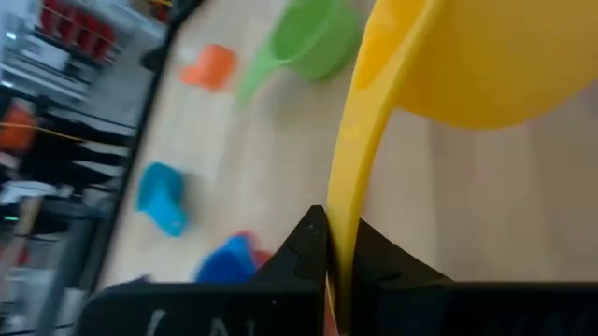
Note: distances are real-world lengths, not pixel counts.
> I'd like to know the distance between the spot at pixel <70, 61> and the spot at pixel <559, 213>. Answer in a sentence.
From the spot at pixel <70, 61> to the spot at pixel <559, 213> it is 484.7 cm.
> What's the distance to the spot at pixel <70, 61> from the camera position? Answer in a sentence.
From where the picture was taken, the spot at pixel <70, 61> is about 370.3 cm away.
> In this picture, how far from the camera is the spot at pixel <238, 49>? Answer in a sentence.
The camera is separated from the spot at pixel <238, 49> by 40.7 cm.
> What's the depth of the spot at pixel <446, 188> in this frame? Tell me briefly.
The spot at pixel <446, 188> sits 15.9 cm from the camera.
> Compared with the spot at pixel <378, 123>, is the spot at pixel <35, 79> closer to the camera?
No.
